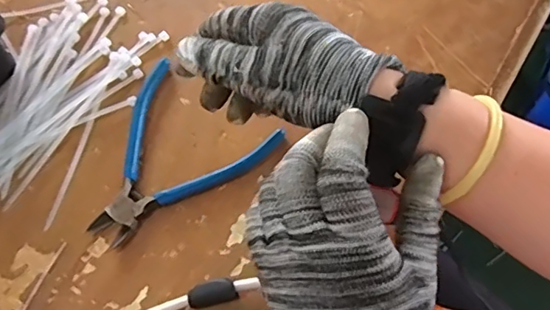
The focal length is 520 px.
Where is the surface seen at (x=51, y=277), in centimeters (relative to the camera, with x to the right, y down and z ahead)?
(-15.1, 8.5, 39.1)

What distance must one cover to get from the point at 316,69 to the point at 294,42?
0.062 feet

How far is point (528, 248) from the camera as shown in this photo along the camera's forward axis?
0.29 metres

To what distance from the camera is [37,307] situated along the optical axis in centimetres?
38.3

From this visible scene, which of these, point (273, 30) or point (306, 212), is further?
point (273, 30)

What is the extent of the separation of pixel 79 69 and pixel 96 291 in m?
0.18

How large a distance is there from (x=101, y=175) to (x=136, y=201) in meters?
0.04

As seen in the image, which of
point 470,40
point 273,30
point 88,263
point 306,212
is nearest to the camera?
point 306,212

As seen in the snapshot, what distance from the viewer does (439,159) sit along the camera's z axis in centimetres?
26.5

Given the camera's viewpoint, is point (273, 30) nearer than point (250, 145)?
Yes

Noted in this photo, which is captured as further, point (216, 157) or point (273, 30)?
point (216, 157)

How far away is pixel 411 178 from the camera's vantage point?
10.48 inches

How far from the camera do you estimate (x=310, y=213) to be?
235 millimetres

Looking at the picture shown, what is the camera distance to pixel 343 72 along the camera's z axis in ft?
0.89

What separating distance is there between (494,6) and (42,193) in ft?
1.31

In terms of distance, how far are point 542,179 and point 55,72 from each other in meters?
0.38

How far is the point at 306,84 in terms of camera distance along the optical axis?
27.3 centimetres

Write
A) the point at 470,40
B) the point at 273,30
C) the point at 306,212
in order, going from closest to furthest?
the point at 306,212
the point at 273,30
the point at 470,40

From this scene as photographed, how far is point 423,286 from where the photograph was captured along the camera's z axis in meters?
0.24

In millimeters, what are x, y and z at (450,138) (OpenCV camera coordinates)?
(94, -9, 268)

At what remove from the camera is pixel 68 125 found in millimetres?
434

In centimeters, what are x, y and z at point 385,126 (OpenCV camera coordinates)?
(5.8, -1.5, 26.6)

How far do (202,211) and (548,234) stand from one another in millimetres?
241
